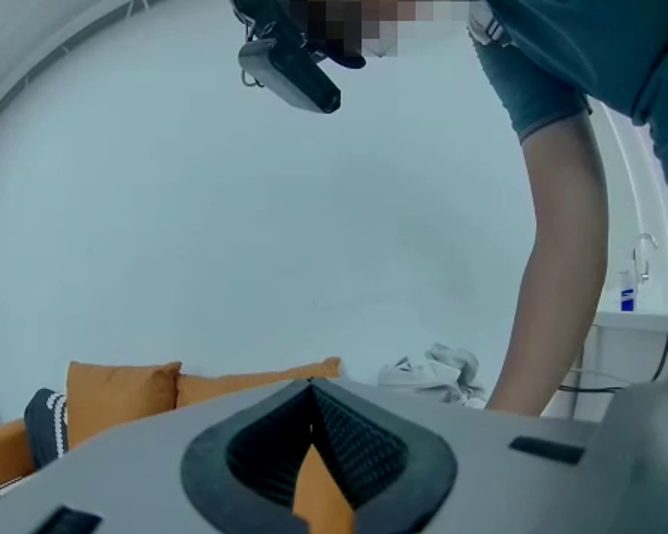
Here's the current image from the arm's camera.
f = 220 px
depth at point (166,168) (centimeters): 49
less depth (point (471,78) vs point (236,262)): point (236,262)
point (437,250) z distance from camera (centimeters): 50
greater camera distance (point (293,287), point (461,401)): point (293,287)
